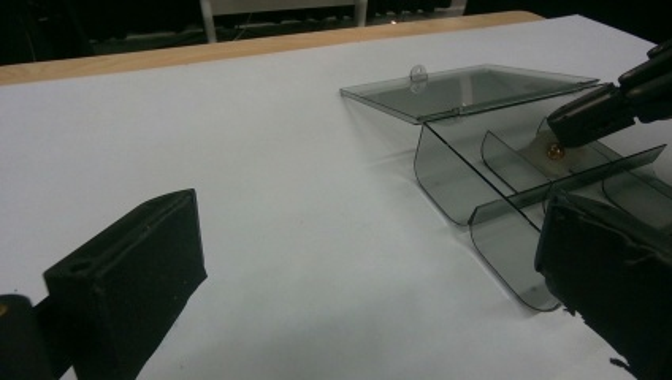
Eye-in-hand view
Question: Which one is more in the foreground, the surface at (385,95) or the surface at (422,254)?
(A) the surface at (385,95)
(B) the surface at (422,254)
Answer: (B)

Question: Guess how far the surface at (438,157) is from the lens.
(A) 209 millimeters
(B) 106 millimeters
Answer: (A)

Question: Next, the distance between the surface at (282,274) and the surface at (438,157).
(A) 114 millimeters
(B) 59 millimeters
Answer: (A)

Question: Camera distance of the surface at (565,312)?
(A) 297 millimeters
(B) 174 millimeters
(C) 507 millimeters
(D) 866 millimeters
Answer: (B)

